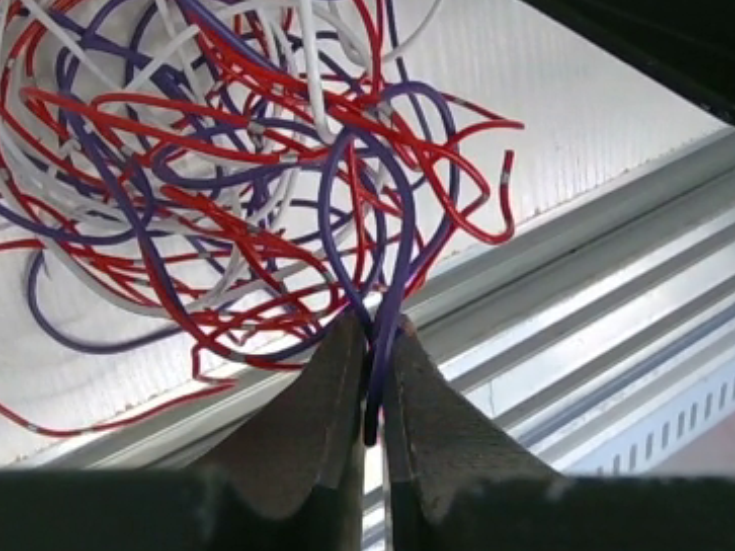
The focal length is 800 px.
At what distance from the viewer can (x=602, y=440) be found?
364 mm

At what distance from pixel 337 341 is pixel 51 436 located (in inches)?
5.02

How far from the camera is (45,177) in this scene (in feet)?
0.567

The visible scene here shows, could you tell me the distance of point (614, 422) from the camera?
36.4 cm

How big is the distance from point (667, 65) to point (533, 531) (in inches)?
4.87

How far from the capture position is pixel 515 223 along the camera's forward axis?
0.917ft

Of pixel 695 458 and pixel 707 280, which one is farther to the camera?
pixel 695 458

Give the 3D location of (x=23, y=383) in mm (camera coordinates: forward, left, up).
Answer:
(209, 90, -28)

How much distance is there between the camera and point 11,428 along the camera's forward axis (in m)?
0.212

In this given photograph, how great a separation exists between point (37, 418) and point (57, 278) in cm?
4.1

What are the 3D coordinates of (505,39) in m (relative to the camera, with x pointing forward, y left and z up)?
(0.245, -0.043, 0.074)

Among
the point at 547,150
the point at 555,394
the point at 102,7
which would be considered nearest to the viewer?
the point at 102,7

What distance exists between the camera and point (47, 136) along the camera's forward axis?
0.588 ft

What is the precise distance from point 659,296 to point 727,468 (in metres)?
0.161

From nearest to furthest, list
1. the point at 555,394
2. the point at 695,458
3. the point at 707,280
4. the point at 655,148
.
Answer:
the point at 655,148 → the point at 555,394 → the point at 707,280 → the point at 695,458

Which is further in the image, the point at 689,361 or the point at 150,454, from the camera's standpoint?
the point at 689,361

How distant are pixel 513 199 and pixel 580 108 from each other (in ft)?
0.131

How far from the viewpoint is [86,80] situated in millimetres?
182

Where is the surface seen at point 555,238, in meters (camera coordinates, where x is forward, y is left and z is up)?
(0.298, -0.071, 0.014)

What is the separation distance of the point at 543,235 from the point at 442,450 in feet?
0.721

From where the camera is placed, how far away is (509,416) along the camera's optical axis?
1.057 feet

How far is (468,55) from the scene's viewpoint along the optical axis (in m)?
0.241

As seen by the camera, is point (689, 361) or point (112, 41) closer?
point (112, 41)
